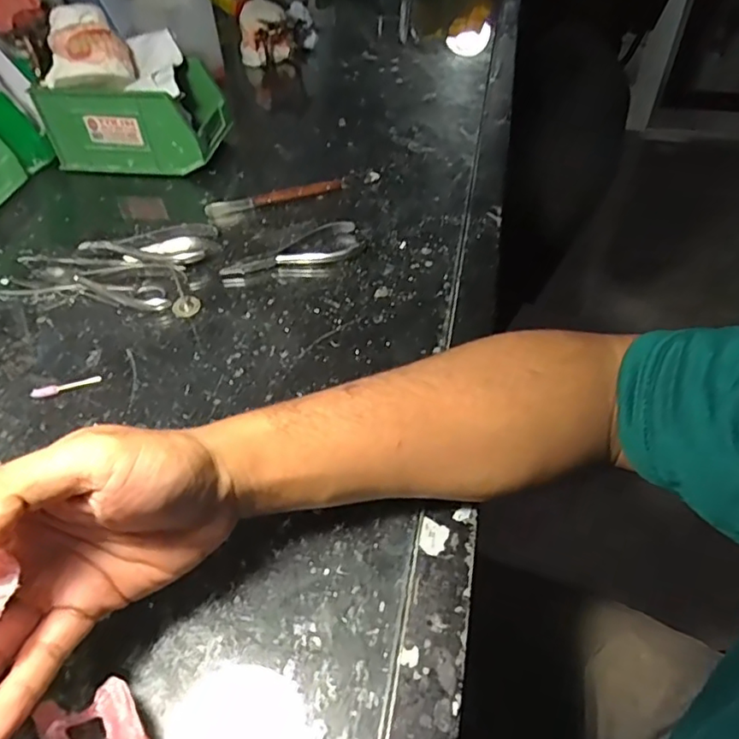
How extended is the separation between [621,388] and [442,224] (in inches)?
10.75

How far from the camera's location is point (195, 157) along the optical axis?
1.992ft

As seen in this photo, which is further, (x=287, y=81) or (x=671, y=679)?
(x=287, y=81)

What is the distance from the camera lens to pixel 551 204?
53.87 inches

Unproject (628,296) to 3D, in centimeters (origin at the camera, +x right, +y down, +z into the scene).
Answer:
(72.4, -20.5, 162.8)

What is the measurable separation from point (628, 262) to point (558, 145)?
1.645 feet

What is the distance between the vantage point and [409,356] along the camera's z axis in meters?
0.433

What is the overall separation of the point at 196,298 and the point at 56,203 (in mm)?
254

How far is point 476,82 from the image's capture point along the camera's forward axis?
29.98 inches

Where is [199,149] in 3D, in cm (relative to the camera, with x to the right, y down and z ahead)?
(-17.6, -22.8, 60.2)

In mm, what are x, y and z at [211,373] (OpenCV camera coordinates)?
(-115, 3, 426)

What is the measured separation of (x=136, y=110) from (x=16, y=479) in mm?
484

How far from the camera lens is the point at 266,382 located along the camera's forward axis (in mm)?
416

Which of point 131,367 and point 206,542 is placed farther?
point 131,367

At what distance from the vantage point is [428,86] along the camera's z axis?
30.00 inches

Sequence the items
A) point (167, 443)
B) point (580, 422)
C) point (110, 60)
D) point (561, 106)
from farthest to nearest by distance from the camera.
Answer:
point (561, 106) > point (110, 60) > point (580, 422) > point (167, 443)

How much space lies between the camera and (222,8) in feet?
3.324

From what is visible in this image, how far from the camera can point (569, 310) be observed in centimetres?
163.7

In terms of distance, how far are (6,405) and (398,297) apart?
0.980 feet

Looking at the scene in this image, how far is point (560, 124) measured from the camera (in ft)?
3.652

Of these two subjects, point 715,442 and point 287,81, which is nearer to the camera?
point 715,442

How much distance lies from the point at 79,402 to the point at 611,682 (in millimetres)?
462

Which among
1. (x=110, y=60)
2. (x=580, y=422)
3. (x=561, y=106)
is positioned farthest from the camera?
(x=561, y=106)
